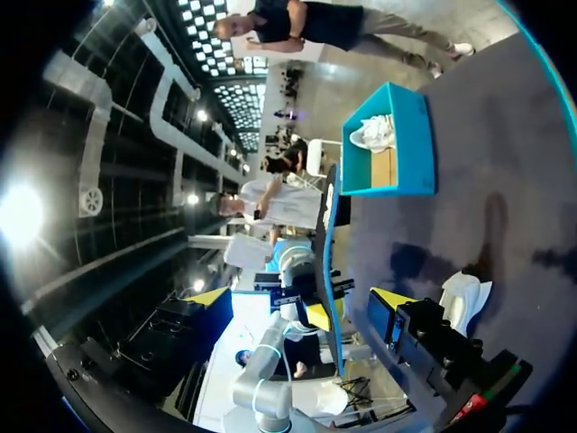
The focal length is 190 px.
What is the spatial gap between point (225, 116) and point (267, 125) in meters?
1.912

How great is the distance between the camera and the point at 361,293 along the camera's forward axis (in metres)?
0.829

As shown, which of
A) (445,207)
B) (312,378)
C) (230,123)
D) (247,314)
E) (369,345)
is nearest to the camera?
(445,207)

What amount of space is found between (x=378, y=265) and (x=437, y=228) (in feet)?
1.116

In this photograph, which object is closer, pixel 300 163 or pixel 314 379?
pixel 314 379

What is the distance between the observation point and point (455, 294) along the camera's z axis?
9.09 inches

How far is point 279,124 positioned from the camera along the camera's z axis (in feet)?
21.098

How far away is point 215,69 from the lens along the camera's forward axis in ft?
15.168

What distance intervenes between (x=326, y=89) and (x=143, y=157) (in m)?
4.782

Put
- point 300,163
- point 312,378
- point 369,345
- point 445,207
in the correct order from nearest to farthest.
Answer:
point 445,207 → point 369,345 → point 312,378 → point 300,163

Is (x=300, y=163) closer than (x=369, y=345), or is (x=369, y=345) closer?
(x=369, y=345)

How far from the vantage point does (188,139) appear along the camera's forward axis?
16.576 ft

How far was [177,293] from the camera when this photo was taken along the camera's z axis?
4655mm

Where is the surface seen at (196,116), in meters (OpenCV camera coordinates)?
(-3.706, -3.696, 5.192)

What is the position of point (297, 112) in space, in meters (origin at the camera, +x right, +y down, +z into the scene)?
(-0.126, -4.132, 6.330)

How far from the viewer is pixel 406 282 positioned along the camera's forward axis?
518 millimetres

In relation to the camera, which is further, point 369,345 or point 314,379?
point 314,379

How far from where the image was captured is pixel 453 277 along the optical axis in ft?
0.852

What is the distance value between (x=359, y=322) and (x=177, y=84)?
6.829 m

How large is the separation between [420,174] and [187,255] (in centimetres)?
650.8

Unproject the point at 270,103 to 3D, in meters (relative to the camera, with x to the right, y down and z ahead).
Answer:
(-1.144, -4.460, 6.094)

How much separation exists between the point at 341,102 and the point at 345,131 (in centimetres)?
292.5

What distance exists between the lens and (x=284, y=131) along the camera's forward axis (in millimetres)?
6396
